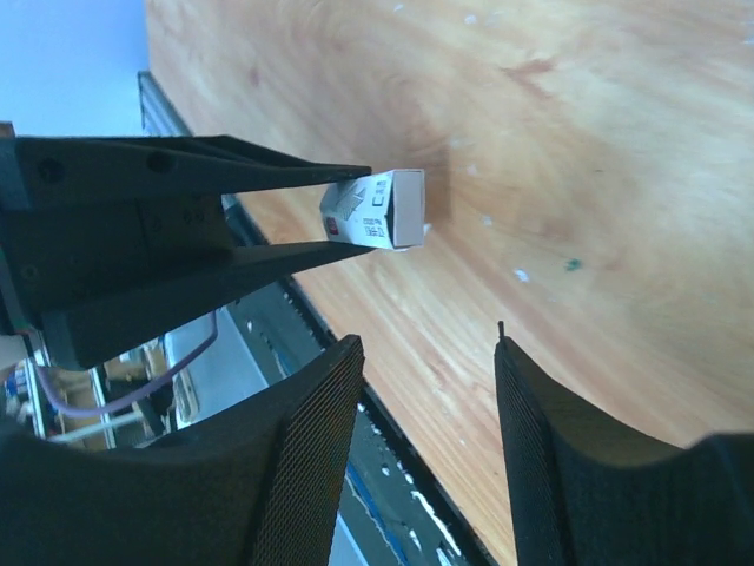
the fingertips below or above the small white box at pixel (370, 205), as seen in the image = below
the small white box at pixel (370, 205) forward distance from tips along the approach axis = 7.1 cm
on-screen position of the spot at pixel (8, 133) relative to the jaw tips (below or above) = above
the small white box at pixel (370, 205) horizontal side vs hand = left
